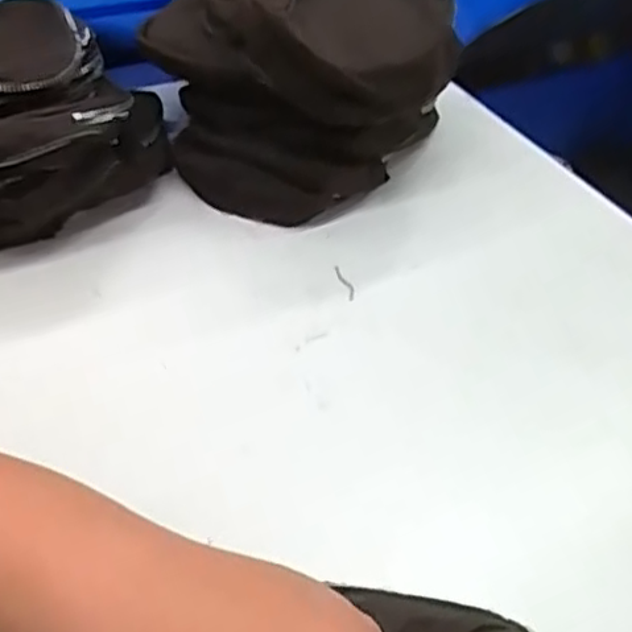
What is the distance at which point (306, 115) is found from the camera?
1.539 ft

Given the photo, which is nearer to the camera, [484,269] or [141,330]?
[141,330]

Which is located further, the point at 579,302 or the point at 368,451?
the point at 579,302

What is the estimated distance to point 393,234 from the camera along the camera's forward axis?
48.0 cm

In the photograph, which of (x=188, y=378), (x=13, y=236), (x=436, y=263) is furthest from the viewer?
(x=436, y=263)

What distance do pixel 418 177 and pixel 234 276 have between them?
17.0cm

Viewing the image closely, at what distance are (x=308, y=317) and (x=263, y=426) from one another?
7.2 centimetres

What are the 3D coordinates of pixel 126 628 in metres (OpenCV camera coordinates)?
(-0.052, 0.085, 0.210)

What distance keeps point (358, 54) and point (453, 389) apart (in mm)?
215

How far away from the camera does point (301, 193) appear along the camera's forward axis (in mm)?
470

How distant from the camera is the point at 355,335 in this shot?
422 millimetres

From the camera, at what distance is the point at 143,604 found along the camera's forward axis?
8.44 inches

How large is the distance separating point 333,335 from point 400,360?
4.0cm

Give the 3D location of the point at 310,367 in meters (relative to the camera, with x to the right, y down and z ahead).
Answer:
(-0.003, 0.027, 0.401)

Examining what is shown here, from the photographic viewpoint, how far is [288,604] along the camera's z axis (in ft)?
0.731

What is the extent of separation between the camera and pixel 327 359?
407mm

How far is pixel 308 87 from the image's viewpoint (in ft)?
1.489

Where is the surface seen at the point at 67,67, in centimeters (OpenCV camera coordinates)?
(-14.7, -14.7, 43.5)

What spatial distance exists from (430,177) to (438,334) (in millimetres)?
135

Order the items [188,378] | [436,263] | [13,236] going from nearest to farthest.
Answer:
[188,378]
[13,236]
[436,263]

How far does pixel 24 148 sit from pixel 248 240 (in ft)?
0.459

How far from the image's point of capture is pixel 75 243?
1.450 ft
